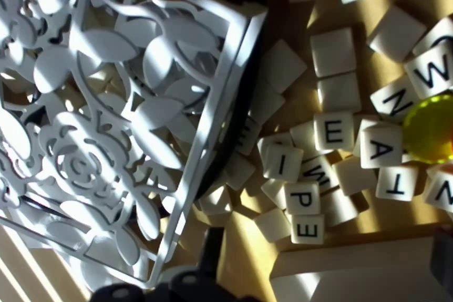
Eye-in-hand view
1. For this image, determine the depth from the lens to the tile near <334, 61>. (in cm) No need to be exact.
Around 18 centimeters.
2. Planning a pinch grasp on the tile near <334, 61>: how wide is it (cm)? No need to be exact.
The tile near <334, 61>: about 2 centimeters.
